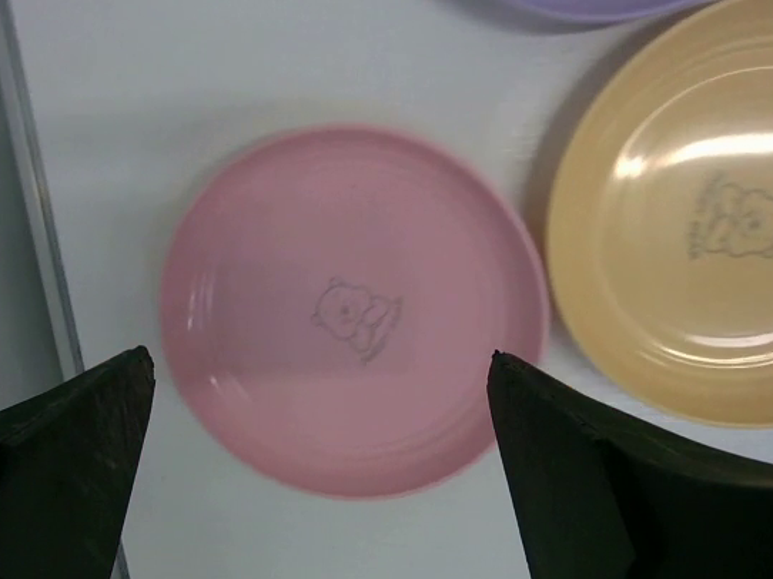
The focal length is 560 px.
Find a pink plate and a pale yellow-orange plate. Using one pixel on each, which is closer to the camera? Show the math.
Pink plate: pixel (351, 308), depth ≈ 30.3 cm
Pale yellow-orange plate: pixel (693, 223), depth ≈ 27.1 cm
Comparison: 27.1 < 30.3
Closer to the camera: pale yellow-orange plate
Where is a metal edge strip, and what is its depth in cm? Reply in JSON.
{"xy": [30, 194], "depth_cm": 32.5}
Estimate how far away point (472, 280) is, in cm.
28.9
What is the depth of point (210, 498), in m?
0.350
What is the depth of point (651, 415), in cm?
30.0
